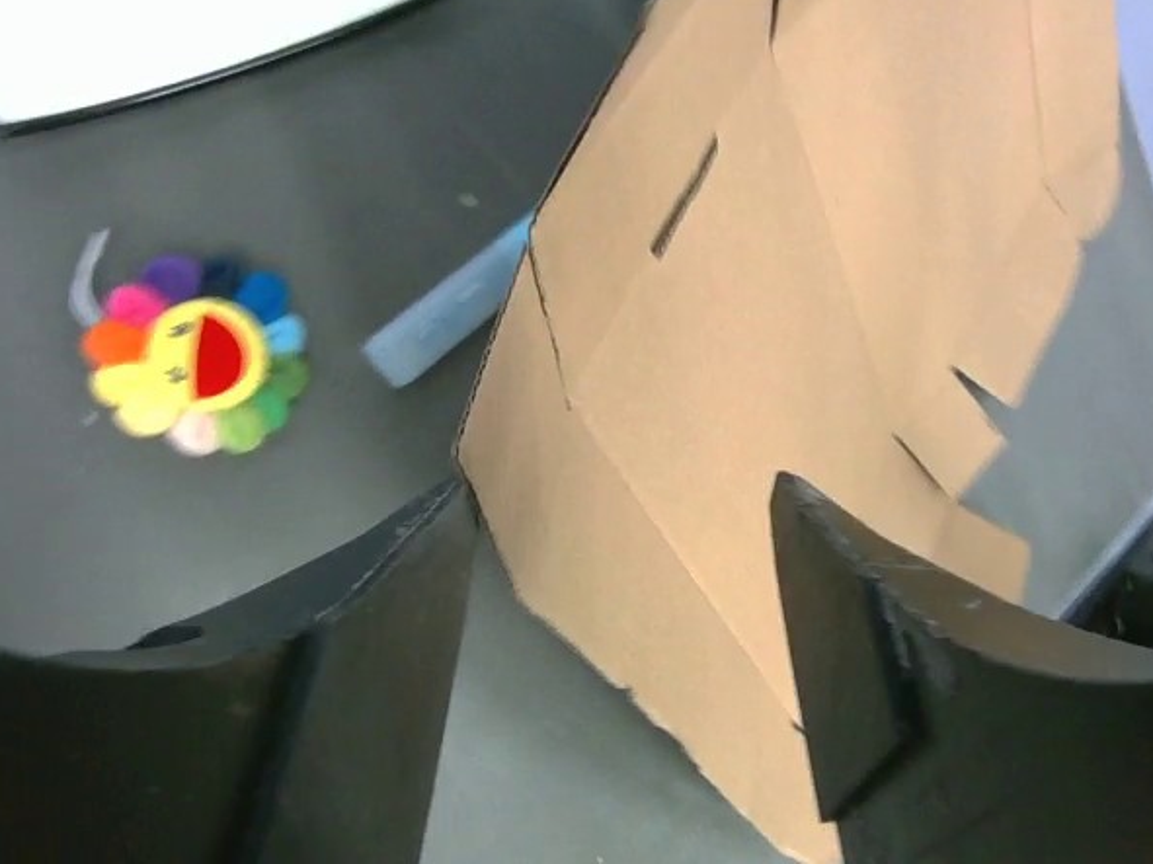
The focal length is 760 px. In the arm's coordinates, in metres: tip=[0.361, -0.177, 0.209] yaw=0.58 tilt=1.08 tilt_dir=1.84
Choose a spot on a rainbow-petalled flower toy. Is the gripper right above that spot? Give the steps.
Rainbow-petalled flower toy: at (192, 348)
Going straight down, the gripper lands at: (399, 494)
Gap right in the picture ≈ -0.079 m
Gap up in the picture ≈ 0.052 m
Picture right, in the arm's axes = (cos(yaw), sin(yaw)) = (cos(0.58), sin(0.58)) = (0.836, 0.548)
Picture up, in the arm's axes = (-sin(yaw), cos(yaw)) = (-0.548, 0.836)
Move = gap right * picture right + gap up * picture up = -0.079 * (0.836, 0.548) + 0.052 * (-0.548, 0.836) = (-0.095, 0.000) m
New position = tip + move = (0.361, -0.177) + (-0.095, 0.000) = (0.266, -0.177) m
Length of the move = sqrt((-0.095)^2 + 0.000^2) = 0.095 m
Lined up (within 0.02 m)? 0.095 >= 0.02, so no
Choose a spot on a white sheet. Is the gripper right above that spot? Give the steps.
White sheet: at (96, 14)
Going straight down, the gripper lands at: (399, 494)
Gap right in the picture ≈ -0.113 m
Gap up in the picture ≈ 0.163 m
Picture right, in the arm's axes = (cos(yaw), sin(yaw)) = (cos(0.58), sin(0.58)) = (0.836, 0.548)
Picture up, in the arm's axes = (-sin(yaw), cos(yaw)) = (-0.548, 0.836)
Move = gap right * picture right + gap up * picture up = -0.113 * (0.836, 0.548) + 0.163 * (-0.548, 0.836) = (-0.184, 0.074) m
New position = tip + move = (0.361, -0.177) + (-0.184, 0.074) = (0.177, -0.103) m
Length of the move = sqrt((-0.184)^2 + 0.074^2) = 0.198 m
Lined up (within 0.02 m)? 0.198 >= 0.02, so no
